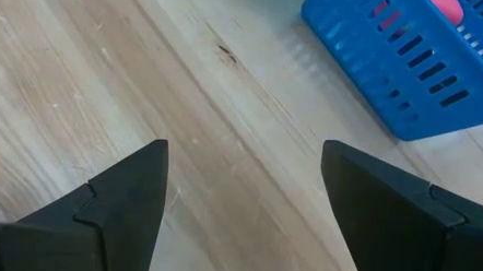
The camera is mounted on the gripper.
distance camera the blue basket at [474, 79] -> 13.9 centimeters
How far left/right must the TCP travel to sit in line with the blue basket at [474, 79]? -> right: 9.3 centimeters
As viewed from the wrist camera, by how much is the blue basket at [474, 79] above or below the gripper's line? -> up: 1.2 centimeters
